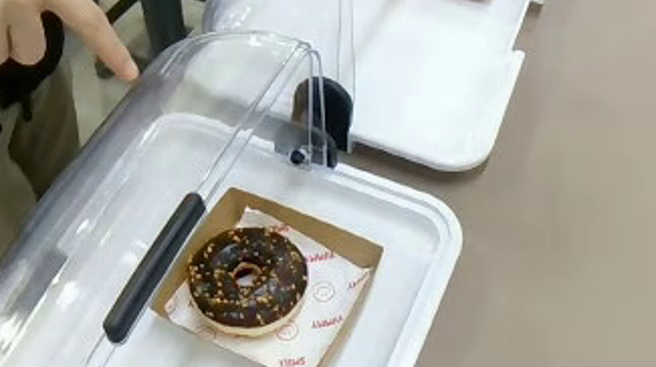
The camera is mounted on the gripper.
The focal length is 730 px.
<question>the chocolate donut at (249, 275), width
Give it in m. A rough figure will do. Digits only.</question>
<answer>0.09</answer>
